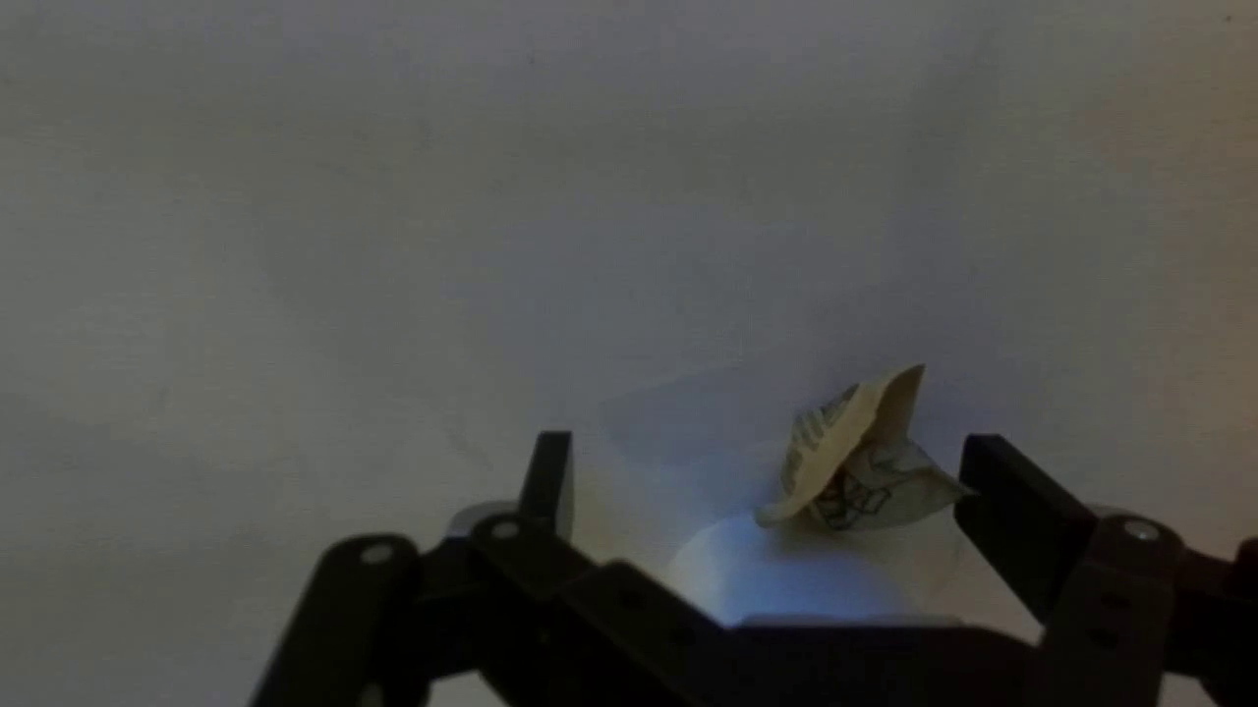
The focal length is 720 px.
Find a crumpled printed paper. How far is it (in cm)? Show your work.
Location: (865, 470)
Edge pixels: (825, 404), (871, 529)
Span in the image = sqrt((871 - 825)^2 + (529 - 404)^2) = 133 px
Actual span ≈ 2.9 cm
Depth = focal length * actual span / span in the image = 720 * 2.9 / 133 = 15.7 cm
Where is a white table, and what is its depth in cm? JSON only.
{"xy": [492, 245], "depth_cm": 14.1}
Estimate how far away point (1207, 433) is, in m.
0.18
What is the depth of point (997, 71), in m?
0.13
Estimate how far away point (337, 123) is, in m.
0.13
